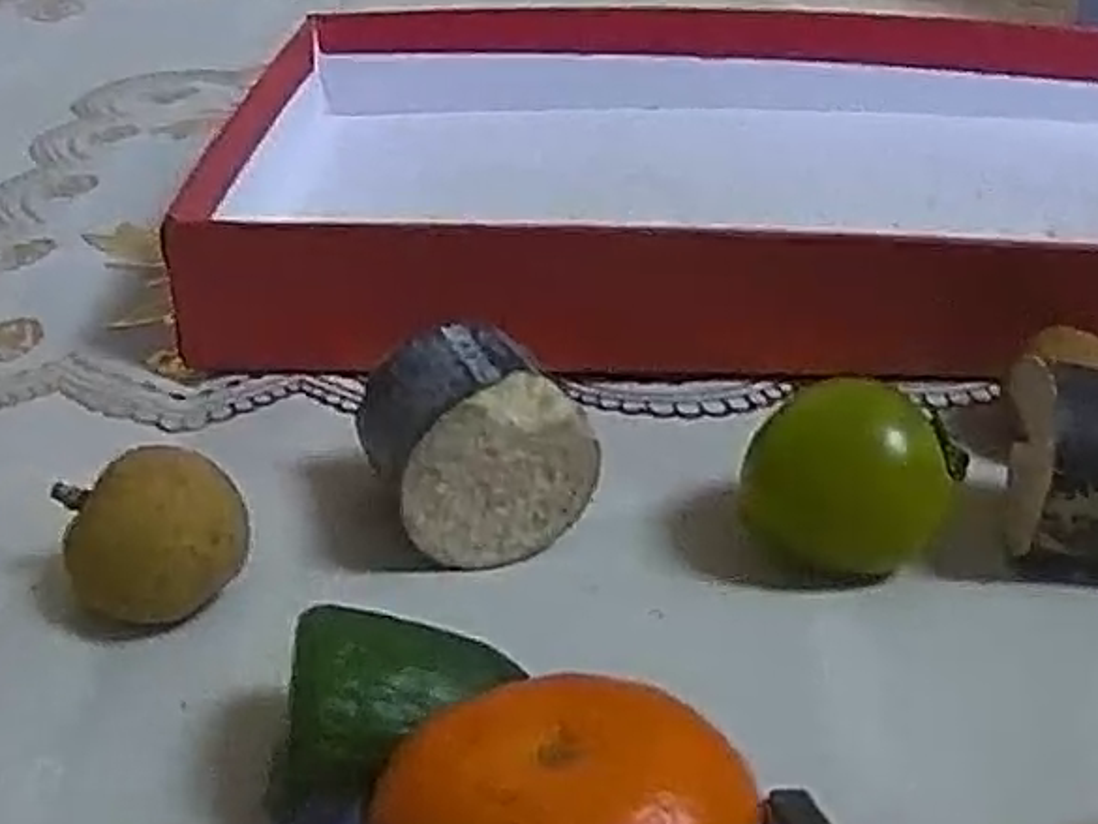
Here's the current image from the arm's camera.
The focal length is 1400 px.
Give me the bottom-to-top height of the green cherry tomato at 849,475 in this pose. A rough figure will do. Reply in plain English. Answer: It stands 3 centimetres high.
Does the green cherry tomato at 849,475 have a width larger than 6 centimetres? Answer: No
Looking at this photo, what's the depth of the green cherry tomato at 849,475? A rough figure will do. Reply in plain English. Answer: It's 22 centimetres away.
